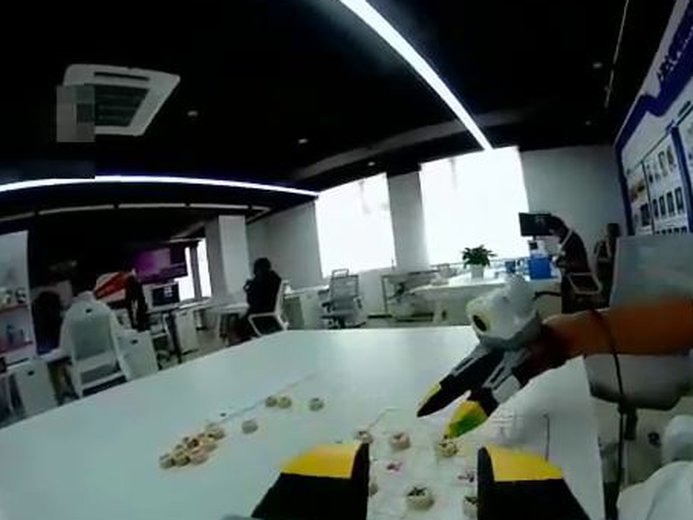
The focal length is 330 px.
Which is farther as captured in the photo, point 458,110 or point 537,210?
point 537,210

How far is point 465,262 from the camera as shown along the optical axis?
3.322m

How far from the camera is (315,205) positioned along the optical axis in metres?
6.454

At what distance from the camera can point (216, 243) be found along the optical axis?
6485mm

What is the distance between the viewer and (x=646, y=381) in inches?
24.93

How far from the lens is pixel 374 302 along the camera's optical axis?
542.2 cm

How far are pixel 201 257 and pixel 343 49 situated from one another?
18.436 feet

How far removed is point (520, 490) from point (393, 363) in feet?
2.249

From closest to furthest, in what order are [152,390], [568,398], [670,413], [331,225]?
[568,398] < [152,390] < [670,413] < [331,225]

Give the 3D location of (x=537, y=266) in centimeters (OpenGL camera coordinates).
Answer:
(141.4, -2.2, -212.2)

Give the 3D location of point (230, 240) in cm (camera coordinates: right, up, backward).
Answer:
(-248.6, 45.1, -659.5)

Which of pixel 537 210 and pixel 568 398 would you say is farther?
pixel 537 210

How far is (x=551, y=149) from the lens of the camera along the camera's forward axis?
405.9cm

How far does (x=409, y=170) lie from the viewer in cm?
538.1

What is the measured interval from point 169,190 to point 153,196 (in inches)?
13.22

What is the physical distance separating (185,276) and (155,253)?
1.421 ft

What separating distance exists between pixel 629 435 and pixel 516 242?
13.050ft

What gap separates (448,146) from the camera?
4.782 meters

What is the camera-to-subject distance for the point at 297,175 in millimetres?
5400

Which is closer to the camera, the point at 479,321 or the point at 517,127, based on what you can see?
the point at 479,321

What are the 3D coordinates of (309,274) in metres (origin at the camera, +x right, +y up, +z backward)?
(-0.730, -0.277, -6.411)

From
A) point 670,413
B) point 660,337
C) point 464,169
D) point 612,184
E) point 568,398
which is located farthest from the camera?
point 464,169

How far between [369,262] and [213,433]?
5.426 metres
